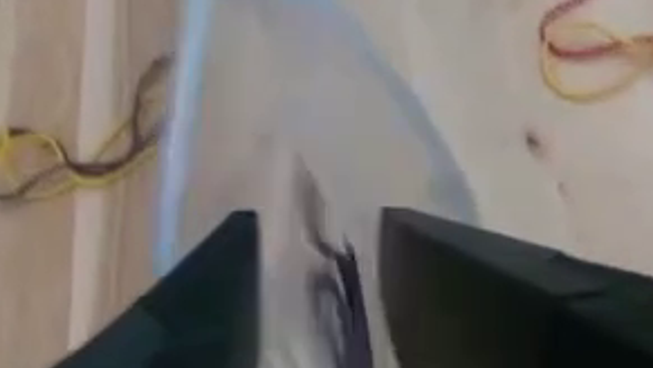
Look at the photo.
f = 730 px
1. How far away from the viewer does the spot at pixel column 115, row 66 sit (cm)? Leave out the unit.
38.0
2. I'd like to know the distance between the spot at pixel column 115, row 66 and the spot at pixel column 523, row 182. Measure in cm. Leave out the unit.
21.5
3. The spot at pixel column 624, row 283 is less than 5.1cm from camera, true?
no
